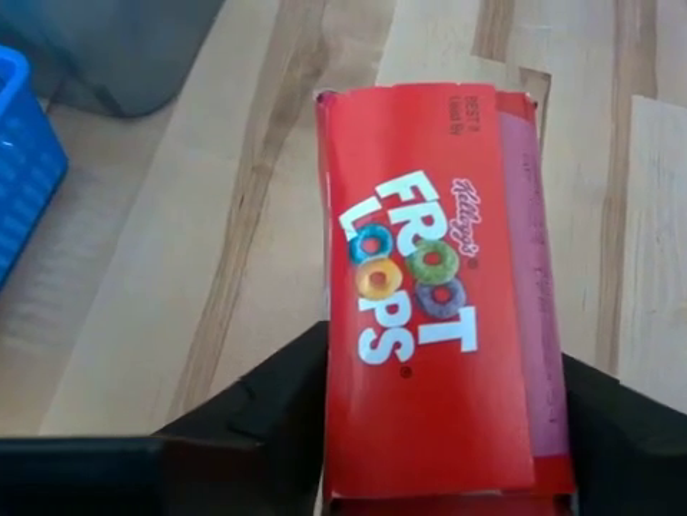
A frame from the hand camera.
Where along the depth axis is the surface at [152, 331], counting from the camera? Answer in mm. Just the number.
191
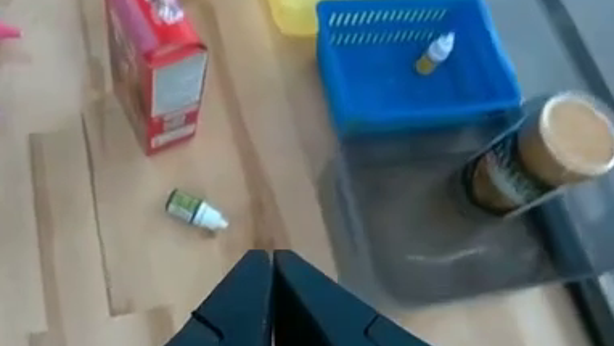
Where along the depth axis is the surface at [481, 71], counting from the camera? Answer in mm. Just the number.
481
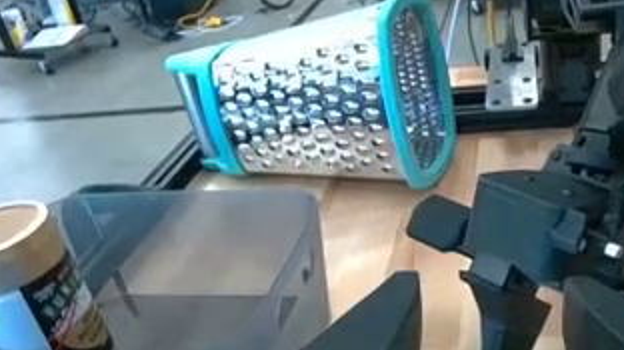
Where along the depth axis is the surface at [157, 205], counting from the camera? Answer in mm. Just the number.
450
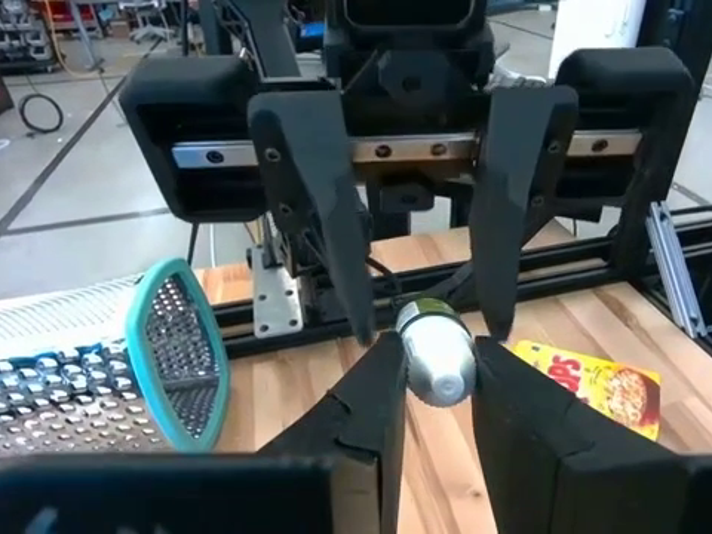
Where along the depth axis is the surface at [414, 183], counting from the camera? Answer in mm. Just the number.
187
